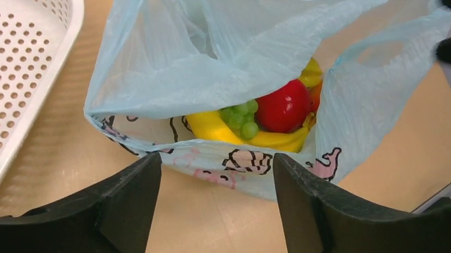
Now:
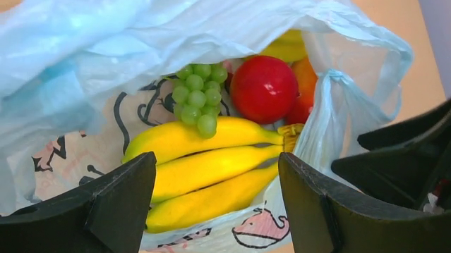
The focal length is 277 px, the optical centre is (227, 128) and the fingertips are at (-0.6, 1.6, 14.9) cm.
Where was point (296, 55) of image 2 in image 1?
[315, 81]
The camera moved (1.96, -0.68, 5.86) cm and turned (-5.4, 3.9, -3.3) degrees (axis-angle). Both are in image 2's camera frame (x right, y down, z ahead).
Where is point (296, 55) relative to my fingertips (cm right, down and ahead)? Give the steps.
Match in image 1: (315, 81)
Lens distortion: small
Without the rotation = (315, 81) rotated by (5.4, -3.9, 3.3) degrees = (299, 59)
Disparity in y = 59 - 55 = 4 px, too small to triangulate
Estimated depth ≈ 34.7 cm
Right of the camera = (x - centre x) × depth / focal length = (296 - 227) × 34.7 / 277 = 8.6 cm
Down from the camera = (y - centre y) × depth / focal length = (55 - 128) × 34.7 / 277 = -9.1 cm
Offset = (right, down, depth) - fingertips = (8.6, -9.1, 34.7) - (-0.6, 1.6, 14.9) = (9.2, -10.7, 19.8) cm
If I closed now, would that point be between the fingertips? no
